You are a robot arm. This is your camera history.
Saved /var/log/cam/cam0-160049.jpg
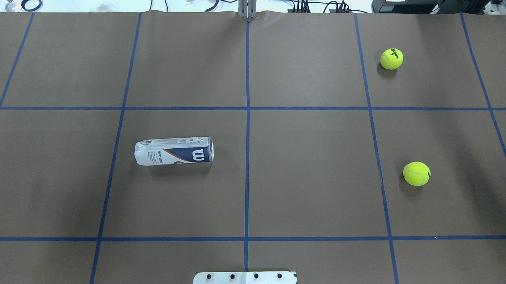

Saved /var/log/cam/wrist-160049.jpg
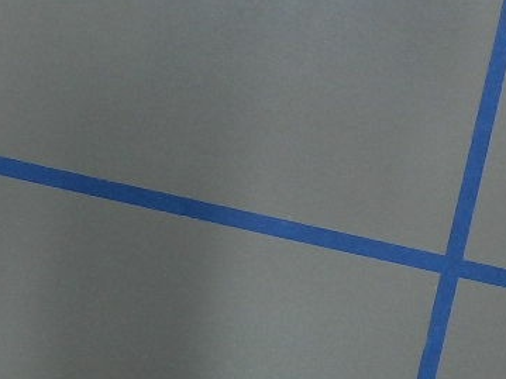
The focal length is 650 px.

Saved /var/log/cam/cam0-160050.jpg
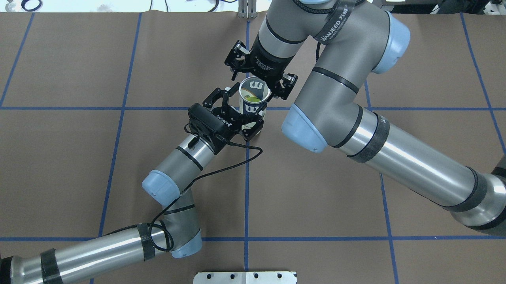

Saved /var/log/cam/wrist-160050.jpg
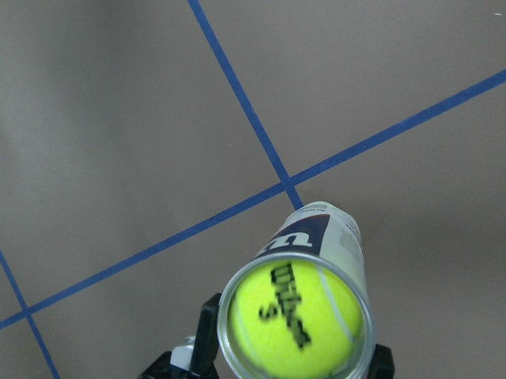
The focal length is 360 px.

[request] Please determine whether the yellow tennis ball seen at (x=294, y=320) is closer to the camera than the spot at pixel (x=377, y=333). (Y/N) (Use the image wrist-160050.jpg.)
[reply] Y.
